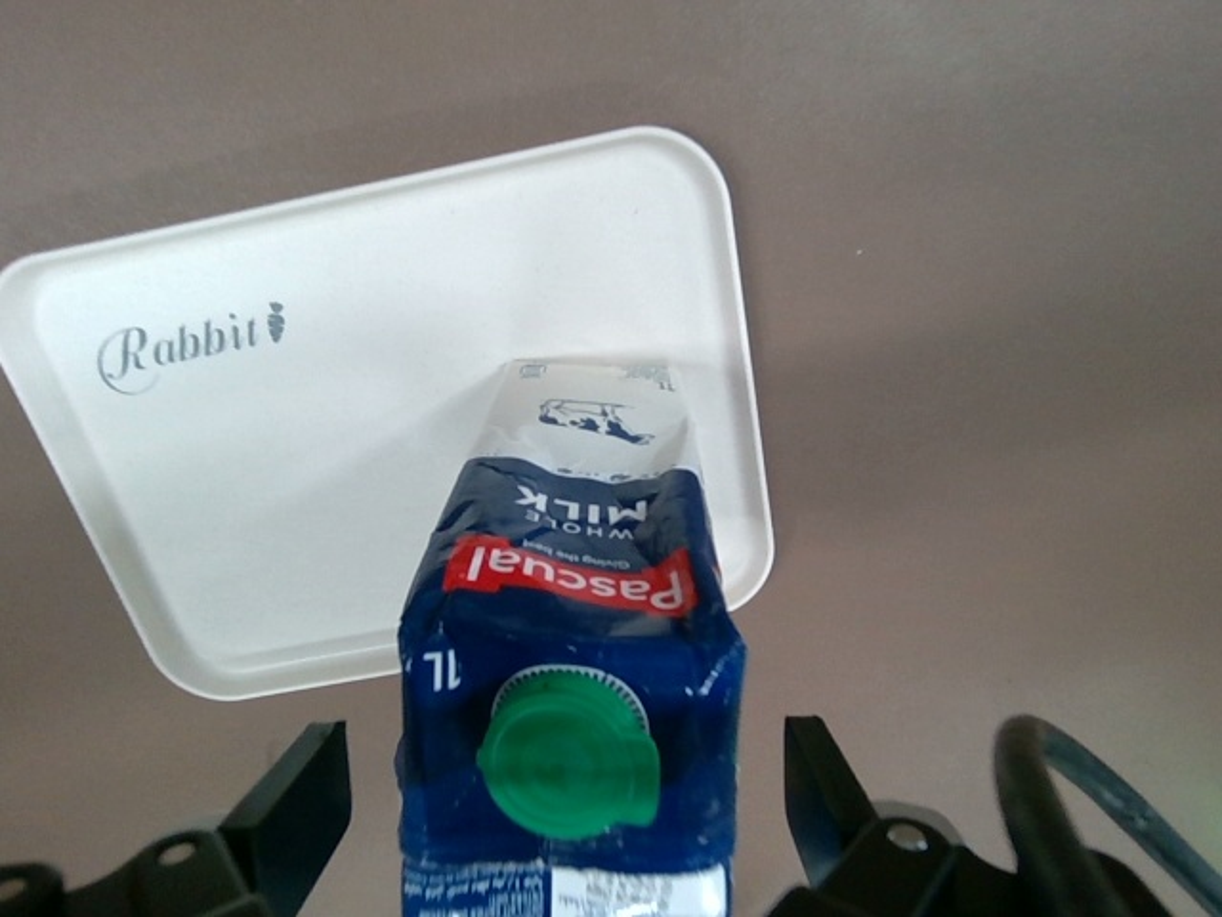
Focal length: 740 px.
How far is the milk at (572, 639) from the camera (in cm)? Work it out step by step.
True span ≈ 6.9 cm
Edges: (400, 639), (739, 639)
Span in pixels = 739 − 400 = 339 px
Distance = focal length × true span ÷ span in pixels = 740 × 6.9 ÷ 339 = 15.1 cm
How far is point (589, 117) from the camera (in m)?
0.284
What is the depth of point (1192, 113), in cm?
29.0
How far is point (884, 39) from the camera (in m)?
0.277
